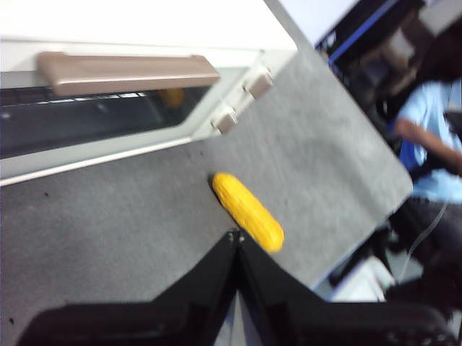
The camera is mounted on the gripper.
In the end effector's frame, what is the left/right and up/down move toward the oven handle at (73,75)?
Move 9.7 cm left and 5.7 cm up.
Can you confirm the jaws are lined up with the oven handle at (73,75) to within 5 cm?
no
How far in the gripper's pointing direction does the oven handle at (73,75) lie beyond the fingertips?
I'd say 9.7 cm.
